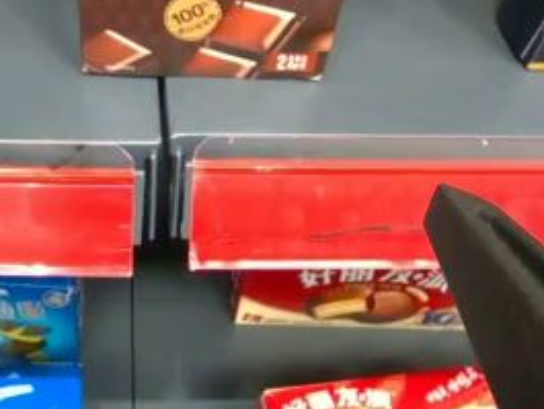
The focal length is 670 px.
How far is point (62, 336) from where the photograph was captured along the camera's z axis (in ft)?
1.68

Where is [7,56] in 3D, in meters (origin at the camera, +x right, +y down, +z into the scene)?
(-0.099, -0.056, 0.239)

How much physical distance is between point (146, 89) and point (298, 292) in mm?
372

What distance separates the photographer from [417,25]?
27.9 centimetres

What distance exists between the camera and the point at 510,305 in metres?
0.11

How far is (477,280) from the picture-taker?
117mm

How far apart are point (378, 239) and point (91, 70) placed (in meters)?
0.12

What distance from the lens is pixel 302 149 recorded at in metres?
0.23

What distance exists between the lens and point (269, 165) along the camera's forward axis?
221mm

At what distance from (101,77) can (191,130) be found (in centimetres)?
4.3

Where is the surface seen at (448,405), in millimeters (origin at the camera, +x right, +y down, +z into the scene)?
(114, 136, 481)

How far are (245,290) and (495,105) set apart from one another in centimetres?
35.6

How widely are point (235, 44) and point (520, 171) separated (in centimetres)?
10.0

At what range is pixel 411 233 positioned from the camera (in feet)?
0.79

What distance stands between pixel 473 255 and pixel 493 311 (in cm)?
1.0

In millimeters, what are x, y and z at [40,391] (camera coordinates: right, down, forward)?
(-154, 125, 425)

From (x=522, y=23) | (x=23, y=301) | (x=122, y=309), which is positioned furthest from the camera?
(x=122, y=309)

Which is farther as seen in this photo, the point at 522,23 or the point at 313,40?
the point at 522,23

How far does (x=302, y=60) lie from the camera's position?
9.39 inches

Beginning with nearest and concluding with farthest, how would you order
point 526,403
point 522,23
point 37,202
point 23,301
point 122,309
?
point 526,403, point 37,202, point 522,23, point 23,301, point 122,309

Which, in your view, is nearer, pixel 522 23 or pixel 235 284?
pixel 522 23

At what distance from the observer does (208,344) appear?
591mm

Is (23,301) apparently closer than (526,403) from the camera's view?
No
